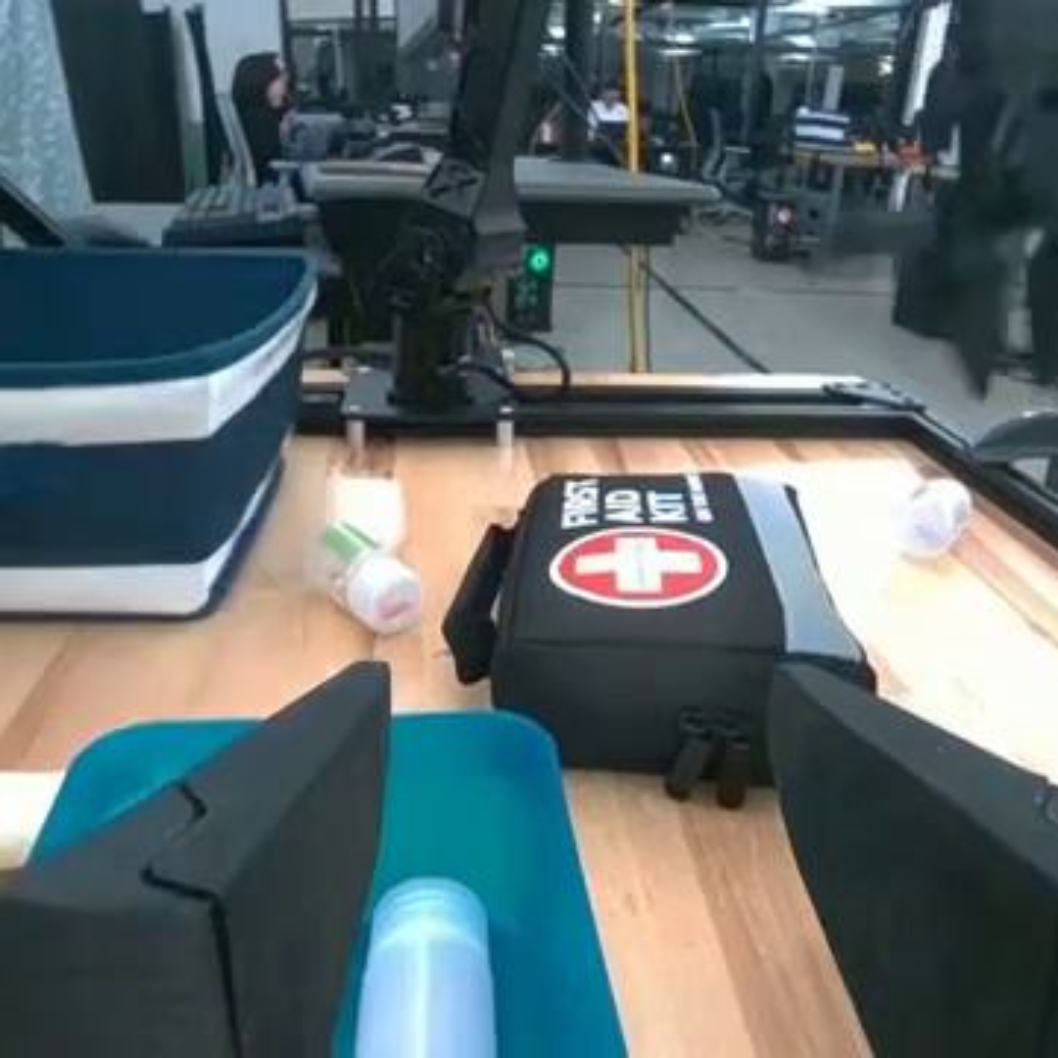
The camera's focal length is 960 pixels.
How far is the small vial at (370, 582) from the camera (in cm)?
46.9
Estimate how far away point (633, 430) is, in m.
0.708
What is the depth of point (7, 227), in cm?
63.3
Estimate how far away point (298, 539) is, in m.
0.528
